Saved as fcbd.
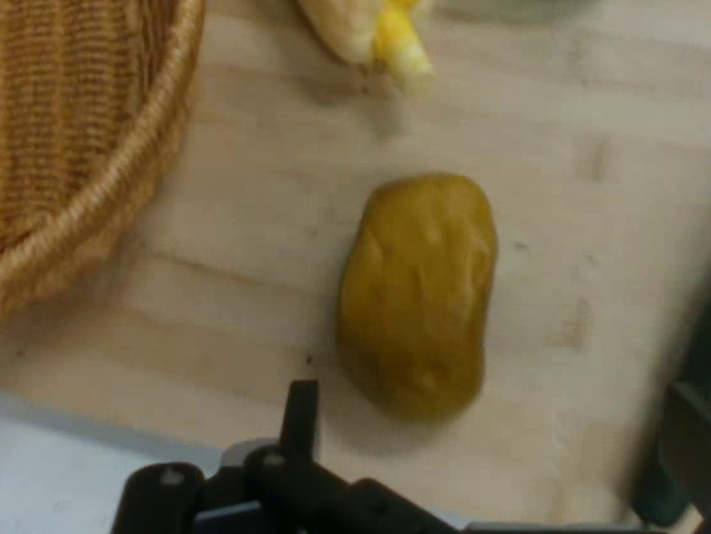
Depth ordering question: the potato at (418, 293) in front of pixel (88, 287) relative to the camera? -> yes
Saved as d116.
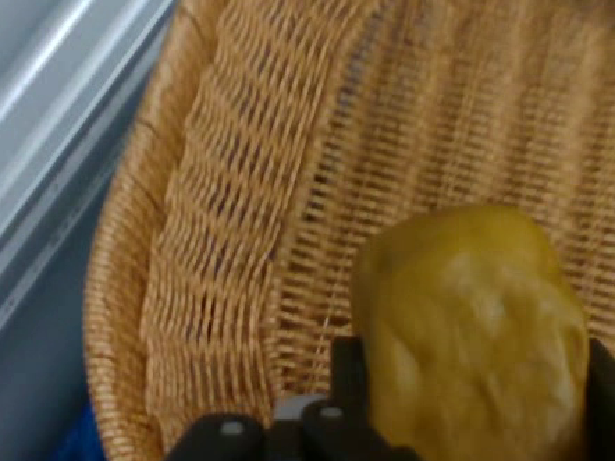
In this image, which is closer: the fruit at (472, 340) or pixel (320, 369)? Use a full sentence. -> Between the fruit at (472, 340) and pixel (320, 369), the one closer to the camera is the fruit at (472, 340).
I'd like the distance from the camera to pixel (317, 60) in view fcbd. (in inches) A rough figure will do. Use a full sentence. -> Measured from the camera, pixel (317, 60) in view fcbd is 14 inches away.
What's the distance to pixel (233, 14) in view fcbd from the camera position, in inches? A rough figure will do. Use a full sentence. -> Relative to the camera, pixel (233, 14) in view fcbd sits at a depth of 14 inches.
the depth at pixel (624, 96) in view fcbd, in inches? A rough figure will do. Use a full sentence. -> Looking through the camera, pixel (624, 96) in view fcbd is about 13 inches away.
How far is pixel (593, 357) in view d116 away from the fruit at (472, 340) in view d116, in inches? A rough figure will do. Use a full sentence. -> In the real scene, pixel (593, 357) in view d116 and the fruit at (472, 340) in view d116 are separated by 1 inch, point to point.
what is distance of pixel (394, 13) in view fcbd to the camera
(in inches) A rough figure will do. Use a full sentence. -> Along the camera's viewing axis, pixel (394, 13) in view fcbd is 12 inches out.
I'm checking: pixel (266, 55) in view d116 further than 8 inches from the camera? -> yes
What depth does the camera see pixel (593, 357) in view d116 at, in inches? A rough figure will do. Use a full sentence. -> The distance between the lens and pixel (593, 357) in view d116 is 6 inches.
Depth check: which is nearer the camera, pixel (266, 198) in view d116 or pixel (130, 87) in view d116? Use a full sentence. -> Of pixel (266, 198) in view d116 and pixel (130, 87) in view d116, the lower depth value goes to pixel (266, 198) in view d116.
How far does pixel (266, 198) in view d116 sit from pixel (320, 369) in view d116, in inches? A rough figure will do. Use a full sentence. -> Measured in 3D, the distance from pixel (320, 369) in view d116 to pixel (266, 198) in view d116 is 3 inches.
